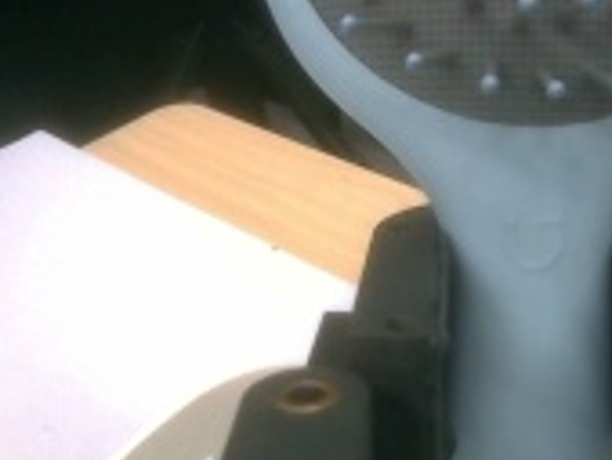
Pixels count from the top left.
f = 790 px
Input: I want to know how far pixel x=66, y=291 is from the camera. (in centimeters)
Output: 38.7cm
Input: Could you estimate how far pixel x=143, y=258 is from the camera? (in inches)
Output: 15.7in
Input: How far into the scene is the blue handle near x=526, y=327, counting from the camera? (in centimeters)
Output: 8.8cm
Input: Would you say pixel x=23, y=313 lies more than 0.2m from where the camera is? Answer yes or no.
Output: Yes
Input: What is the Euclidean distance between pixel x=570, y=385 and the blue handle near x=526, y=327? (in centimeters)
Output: 0.8cm
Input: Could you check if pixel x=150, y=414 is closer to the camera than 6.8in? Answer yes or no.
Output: No
